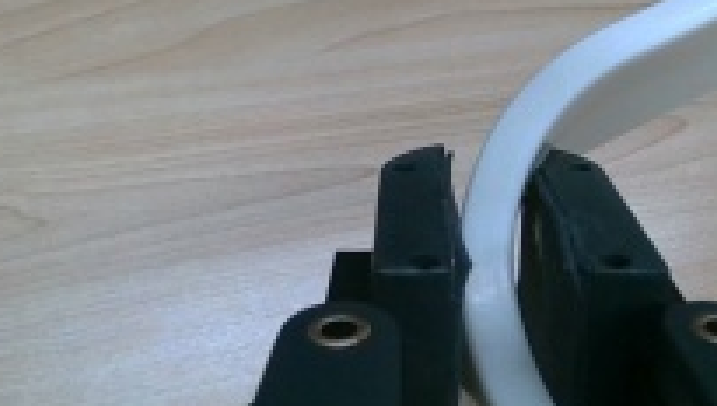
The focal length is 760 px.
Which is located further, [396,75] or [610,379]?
[396,75]

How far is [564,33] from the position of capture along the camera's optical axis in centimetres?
24.7

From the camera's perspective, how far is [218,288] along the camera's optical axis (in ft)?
0.667

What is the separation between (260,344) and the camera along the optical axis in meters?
0.196

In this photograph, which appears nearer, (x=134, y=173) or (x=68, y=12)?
(x=134, y=173)

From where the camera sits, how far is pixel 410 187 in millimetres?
96

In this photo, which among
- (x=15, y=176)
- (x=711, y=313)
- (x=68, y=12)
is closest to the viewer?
(x=711, y=313)

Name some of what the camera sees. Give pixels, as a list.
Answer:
- thin white band (494, 323)

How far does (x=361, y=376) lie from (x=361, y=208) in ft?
0.490

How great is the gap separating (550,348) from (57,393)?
0.143 m

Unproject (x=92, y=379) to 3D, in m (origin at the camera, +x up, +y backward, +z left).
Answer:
(-0.043, -0.192, 0.064)

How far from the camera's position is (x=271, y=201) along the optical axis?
0.216 metres

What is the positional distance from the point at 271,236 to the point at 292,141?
0.102 feet

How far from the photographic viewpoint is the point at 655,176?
221 mm

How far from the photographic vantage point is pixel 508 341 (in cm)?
8.6

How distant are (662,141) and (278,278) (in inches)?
4.83

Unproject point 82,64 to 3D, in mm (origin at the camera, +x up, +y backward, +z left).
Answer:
(43, -238, 84)

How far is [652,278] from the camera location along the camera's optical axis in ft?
0.246
